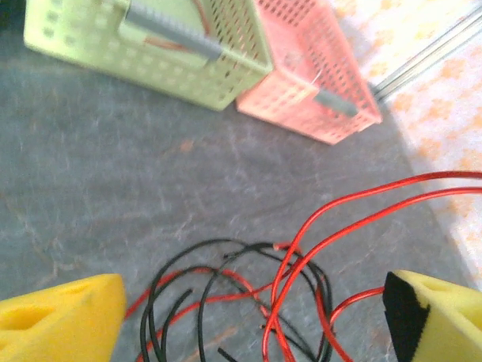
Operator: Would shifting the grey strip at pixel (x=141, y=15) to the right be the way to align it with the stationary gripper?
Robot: yes
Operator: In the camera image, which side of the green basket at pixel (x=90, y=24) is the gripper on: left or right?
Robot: right
